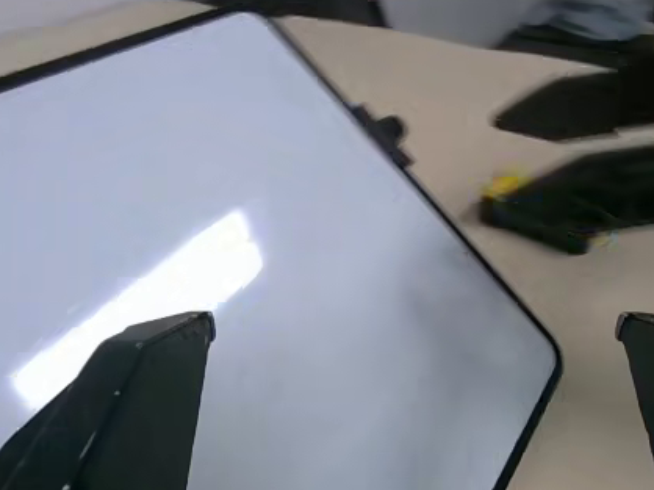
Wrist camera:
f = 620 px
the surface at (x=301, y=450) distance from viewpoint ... 181 mm.
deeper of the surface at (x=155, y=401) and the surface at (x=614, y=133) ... The surface at (x=614, y=133).
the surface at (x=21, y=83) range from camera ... 196 mm.
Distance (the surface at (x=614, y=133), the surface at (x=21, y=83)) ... 202 mm.
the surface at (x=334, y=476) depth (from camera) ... 182 mm.
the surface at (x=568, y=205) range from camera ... 199 mm.
